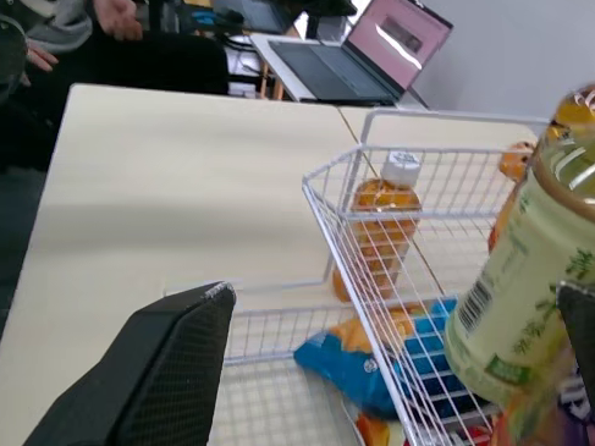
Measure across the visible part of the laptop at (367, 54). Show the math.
True size ≈ 37.7 cm
Edges: (307, 86), (439, 17)
Size in the image = √((439 - 307)² + (86 - 17)²) = 149 px
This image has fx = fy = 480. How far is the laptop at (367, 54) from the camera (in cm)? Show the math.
Distance = focal length × true size / size in the image = 480 × 37.7 / 149 = 121.4 cm
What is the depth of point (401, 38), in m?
1.238
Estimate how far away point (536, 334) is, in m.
0.210
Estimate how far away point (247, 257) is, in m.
0.484
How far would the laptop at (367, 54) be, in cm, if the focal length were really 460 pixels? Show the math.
Distance = focal length × true size / size in the image = 460 × 37.7 / 149 = 116.4 cm
